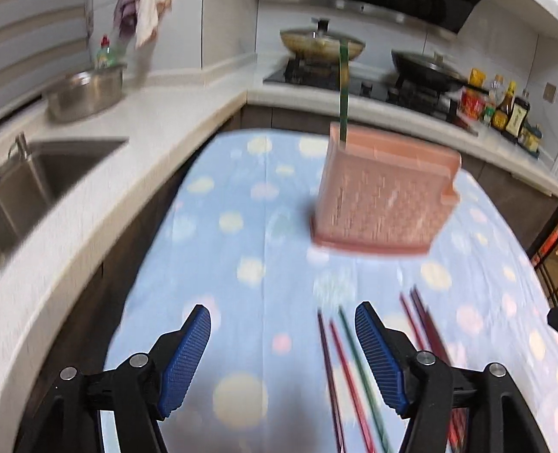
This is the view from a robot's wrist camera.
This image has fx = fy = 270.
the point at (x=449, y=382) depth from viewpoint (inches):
2
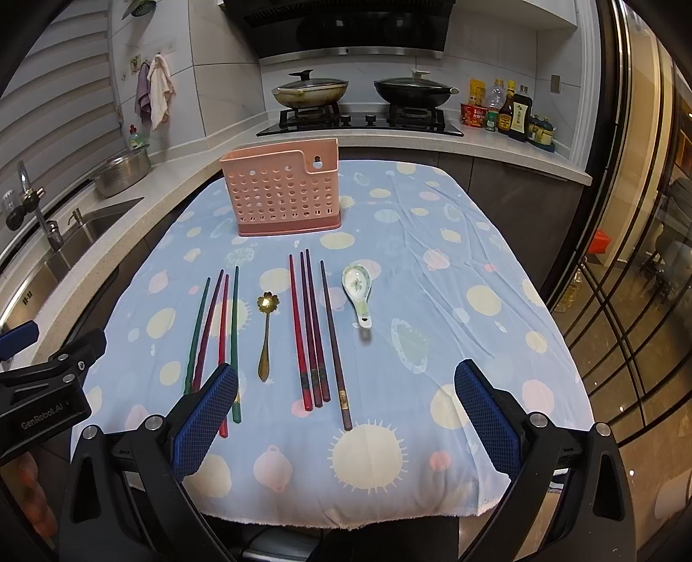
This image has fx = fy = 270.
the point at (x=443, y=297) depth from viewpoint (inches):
13
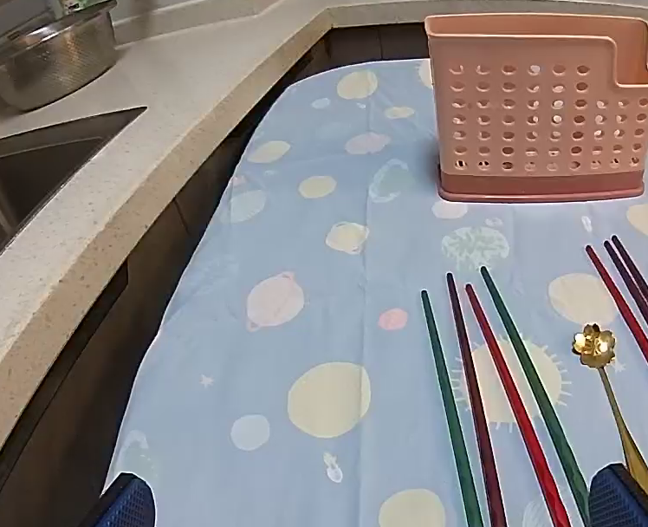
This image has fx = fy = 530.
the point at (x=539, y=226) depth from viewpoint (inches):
16
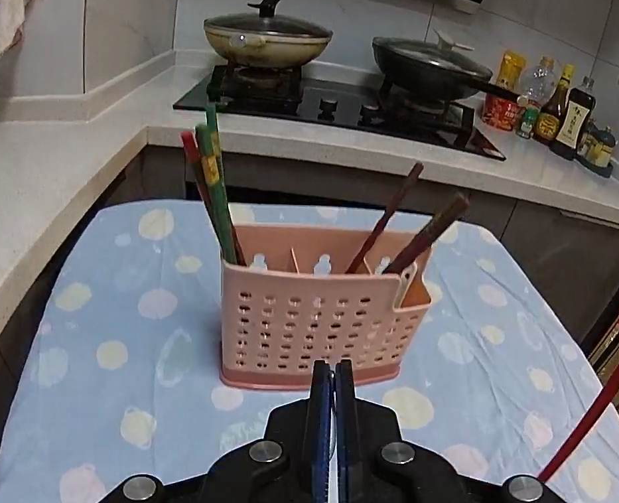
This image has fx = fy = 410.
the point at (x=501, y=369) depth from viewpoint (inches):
17
